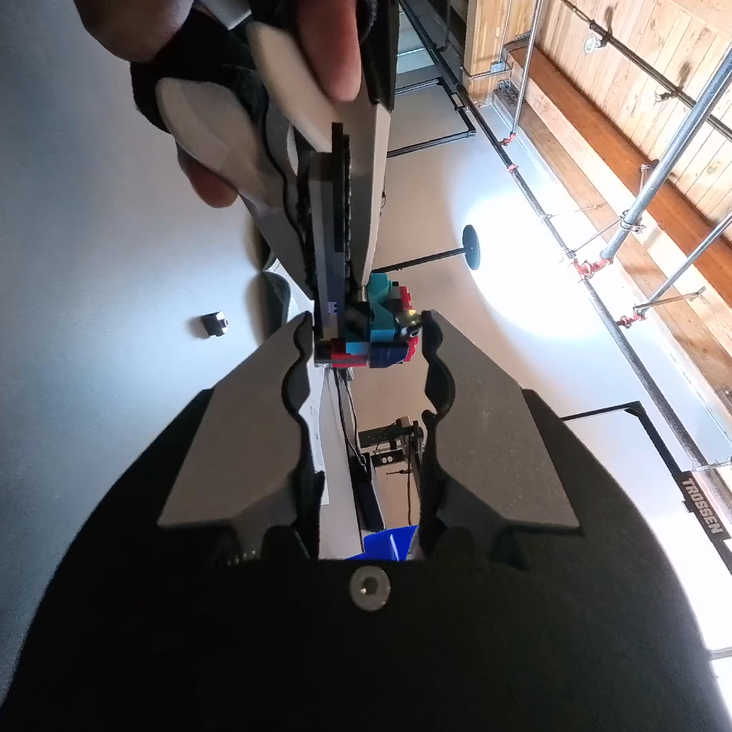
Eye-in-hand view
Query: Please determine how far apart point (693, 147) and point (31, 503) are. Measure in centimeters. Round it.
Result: 380
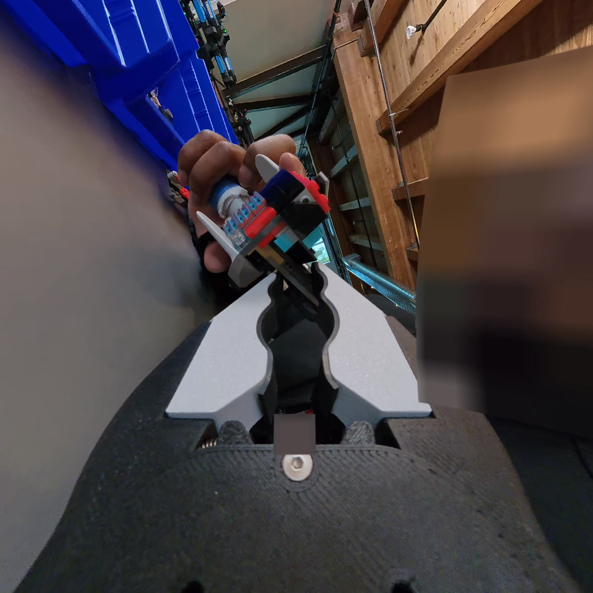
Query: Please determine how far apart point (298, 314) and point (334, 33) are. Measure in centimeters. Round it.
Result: 571
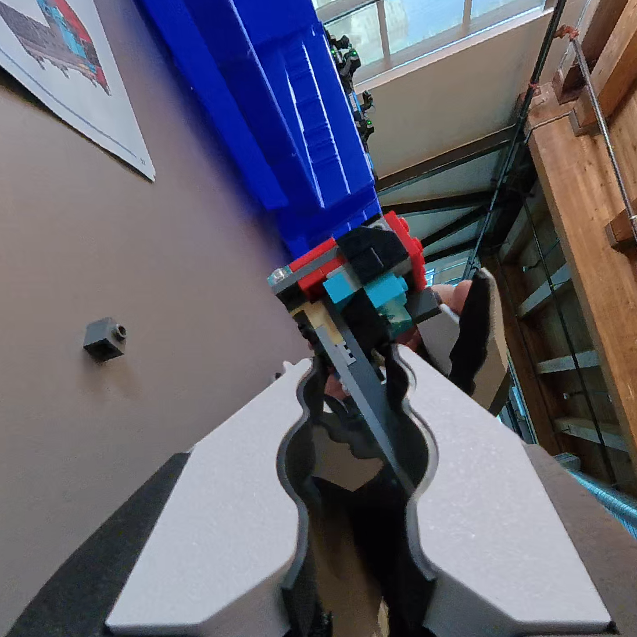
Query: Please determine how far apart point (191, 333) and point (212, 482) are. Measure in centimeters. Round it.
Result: 14
